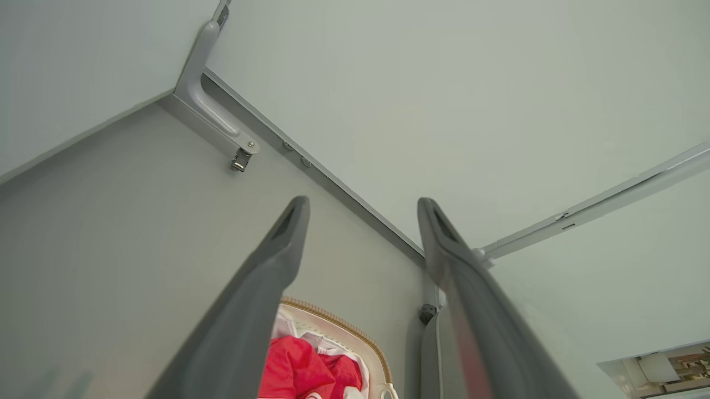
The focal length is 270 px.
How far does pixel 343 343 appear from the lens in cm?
47.8

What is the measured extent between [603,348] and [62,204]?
1.809 m

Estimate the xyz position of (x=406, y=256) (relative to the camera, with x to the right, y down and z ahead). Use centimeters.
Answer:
(18.3, 23.9, 96.5)

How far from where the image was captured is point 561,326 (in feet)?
3.415

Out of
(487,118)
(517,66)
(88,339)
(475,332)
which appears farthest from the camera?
(487,118)

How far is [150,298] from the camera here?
0.415 metres

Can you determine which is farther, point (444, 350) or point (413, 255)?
point (413, 255)

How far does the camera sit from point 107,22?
28.7 cm

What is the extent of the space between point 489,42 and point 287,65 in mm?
428

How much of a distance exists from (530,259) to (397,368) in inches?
21.54

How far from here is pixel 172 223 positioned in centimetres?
49.5

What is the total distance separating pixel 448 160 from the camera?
2.288 ft

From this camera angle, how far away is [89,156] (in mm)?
454

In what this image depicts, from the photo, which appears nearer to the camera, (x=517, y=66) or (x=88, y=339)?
(x=88, y=339)

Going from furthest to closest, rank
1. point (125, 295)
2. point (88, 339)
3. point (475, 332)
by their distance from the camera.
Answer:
point (125, 295), point (88, 339), point (475, 332)

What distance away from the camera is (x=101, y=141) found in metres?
0.480

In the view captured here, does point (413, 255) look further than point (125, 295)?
Yes

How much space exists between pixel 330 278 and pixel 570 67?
0.697m

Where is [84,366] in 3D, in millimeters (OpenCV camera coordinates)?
(-354, 232, 326)

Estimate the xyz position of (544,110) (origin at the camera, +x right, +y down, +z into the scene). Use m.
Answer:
(0.415, -0.176, 0.585)

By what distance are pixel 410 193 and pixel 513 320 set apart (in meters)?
0.731

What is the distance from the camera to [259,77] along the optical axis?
642 millimetres

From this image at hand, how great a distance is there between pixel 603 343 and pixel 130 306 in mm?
1622
